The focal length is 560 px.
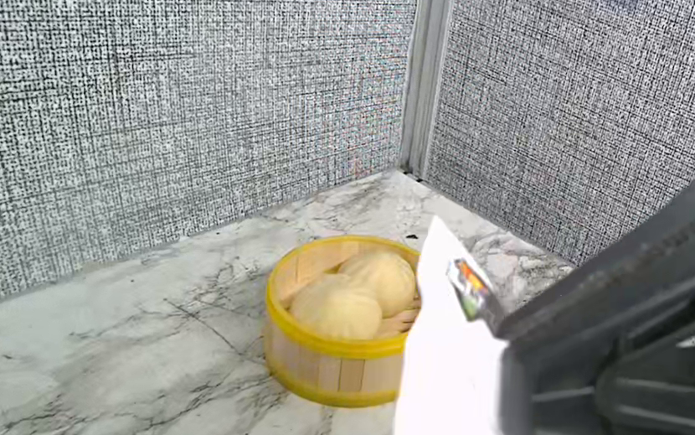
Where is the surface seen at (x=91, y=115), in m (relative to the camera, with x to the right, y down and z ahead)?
(-0.210, -0.086, 0.606)

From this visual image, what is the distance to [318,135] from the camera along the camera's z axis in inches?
31.10

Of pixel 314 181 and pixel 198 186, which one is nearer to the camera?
pixel 198 186

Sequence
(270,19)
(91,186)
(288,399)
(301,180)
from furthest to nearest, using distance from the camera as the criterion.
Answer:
(301,180)
(270,19)
(91,186)
(288,399)

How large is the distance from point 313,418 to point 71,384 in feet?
0.575

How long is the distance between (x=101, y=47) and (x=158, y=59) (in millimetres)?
48

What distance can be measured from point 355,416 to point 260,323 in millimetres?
135

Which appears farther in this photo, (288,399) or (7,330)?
(7,330)

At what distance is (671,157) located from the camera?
63.0 centimetres

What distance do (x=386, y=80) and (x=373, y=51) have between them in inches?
1.99

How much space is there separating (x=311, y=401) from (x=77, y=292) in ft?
0.757

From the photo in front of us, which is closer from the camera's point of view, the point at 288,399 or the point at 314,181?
the point at 288,399

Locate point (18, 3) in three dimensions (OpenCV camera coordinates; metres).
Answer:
(-0.233, -0.154, 0.537)

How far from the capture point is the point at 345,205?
768 millimetres

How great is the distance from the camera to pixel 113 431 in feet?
1.594

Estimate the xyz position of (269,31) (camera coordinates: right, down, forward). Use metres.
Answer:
(-0.076, -0.192, 0.682)

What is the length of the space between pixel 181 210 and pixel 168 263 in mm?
72

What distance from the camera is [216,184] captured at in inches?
28.29

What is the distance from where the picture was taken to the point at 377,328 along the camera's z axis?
50.4 centimetres

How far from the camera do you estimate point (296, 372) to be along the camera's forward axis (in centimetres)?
50.3

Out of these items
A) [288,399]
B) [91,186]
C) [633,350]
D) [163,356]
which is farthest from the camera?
[91,186]

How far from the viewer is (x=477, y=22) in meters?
0.781

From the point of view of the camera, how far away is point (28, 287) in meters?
0.628
